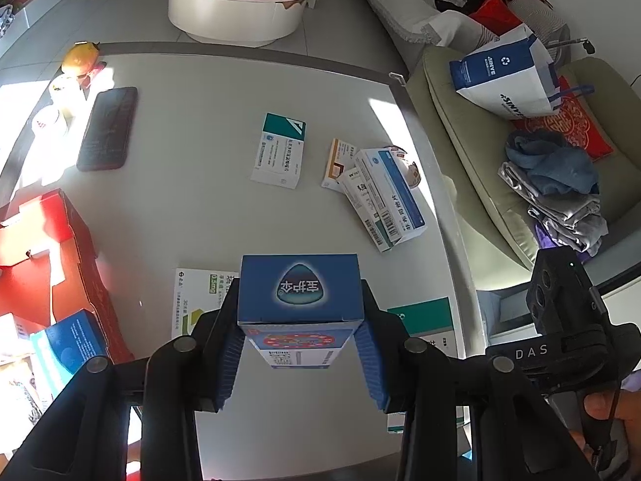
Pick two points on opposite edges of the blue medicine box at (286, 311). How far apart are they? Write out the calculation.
Real span ≈ 3.9 cm
Endpoints: (237, 312), (363, 310)
Span in pixels = √((363 − 237)² + (312 − 310)²) = 126 px
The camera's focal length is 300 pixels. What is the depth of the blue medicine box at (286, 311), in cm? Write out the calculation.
Distance = focal length × real span / span in pixels = 300 × 3.9 / 126 = 9.3 cm
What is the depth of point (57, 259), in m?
0.230
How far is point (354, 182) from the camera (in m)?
0.339
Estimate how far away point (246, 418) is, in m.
0.216
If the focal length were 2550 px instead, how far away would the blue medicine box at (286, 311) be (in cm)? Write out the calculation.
Distance = focal length × real span / span in pixels = 2550 × 3.9 / 126 = 78.9 cm
